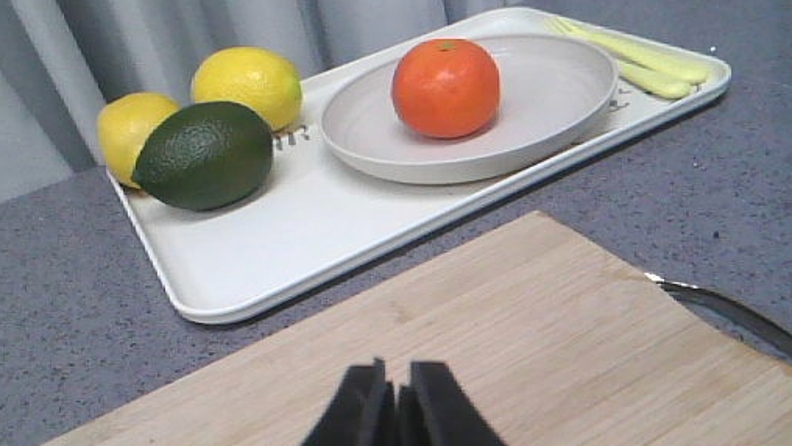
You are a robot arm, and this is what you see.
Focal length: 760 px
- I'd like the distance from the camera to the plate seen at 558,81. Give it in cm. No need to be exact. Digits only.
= 55
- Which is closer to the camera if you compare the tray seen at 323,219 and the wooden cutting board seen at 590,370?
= wooden cutting board
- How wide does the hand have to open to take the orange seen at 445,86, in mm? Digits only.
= 69
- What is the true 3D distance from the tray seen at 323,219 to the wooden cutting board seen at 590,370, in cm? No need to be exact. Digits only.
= 21
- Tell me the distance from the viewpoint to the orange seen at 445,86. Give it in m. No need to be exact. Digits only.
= 0.47
